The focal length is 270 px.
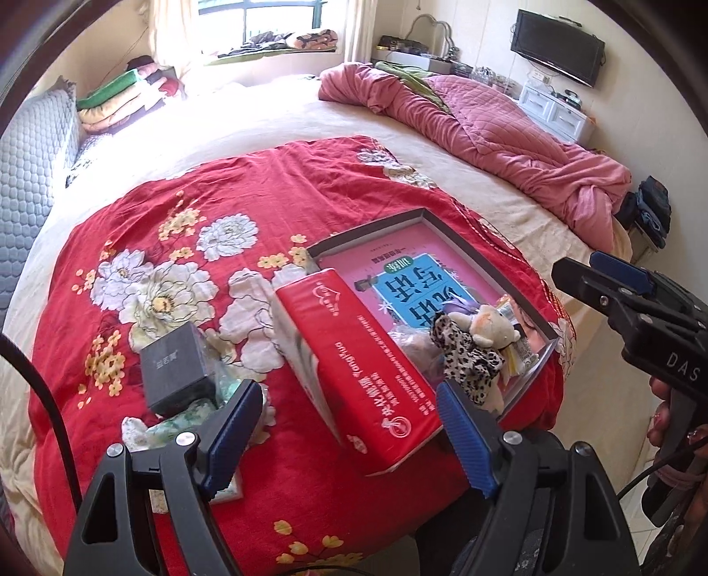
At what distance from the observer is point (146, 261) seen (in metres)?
0.35

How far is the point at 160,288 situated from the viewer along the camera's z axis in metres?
0.32

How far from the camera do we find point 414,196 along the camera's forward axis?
459mm

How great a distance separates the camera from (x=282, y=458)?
0.23m

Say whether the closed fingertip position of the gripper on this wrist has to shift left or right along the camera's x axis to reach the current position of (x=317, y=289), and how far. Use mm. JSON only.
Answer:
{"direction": "left", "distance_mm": 30}

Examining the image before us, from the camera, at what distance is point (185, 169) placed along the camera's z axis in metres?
0.52

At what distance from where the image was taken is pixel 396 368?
20.6 cm

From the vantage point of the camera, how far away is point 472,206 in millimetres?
497

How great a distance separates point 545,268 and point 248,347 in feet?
1.70

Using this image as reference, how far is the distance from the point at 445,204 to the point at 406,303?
24.3cm

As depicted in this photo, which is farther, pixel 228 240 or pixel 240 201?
pixel 240 201

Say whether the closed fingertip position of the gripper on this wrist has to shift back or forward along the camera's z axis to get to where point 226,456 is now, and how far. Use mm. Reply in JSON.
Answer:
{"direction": "back", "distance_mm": 57}

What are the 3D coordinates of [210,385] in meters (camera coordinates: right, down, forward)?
(-0.125, 0.067, 0.213)

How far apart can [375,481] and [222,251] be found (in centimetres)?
36.2

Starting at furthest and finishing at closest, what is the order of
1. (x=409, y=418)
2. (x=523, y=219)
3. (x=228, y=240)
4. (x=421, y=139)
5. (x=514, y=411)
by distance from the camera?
(x=421, y=139) → (x=523, y=219) → (x=228, y=240) → (x=514, y=411) → (x=409, y=418)

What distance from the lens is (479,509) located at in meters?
0.22

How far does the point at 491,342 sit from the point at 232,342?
27.9 centimetres

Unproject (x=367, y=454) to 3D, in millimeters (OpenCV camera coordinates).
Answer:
(12, 104, 176)

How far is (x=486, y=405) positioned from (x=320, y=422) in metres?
0.17

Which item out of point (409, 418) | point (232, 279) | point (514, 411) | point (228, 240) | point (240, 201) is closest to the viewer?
point (409, 418)

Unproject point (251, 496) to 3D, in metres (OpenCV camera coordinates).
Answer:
(-0.095, 0.177, 0.201)

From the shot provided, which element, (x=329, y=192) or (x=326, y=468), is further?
(x=329, y=192)

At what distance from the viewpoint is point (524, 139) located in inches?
22.60

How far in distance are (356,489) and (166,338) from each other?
0.24 m

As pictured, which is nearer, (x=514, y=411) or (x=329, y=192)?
(x=514, y=411)

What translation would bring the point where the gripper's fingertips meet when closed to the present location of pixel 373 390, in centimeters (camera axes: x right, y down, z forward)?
(1.6, 2.4, 6.2)

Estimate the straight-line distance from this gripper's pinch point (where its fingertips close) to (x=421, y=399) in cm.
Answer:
8.8
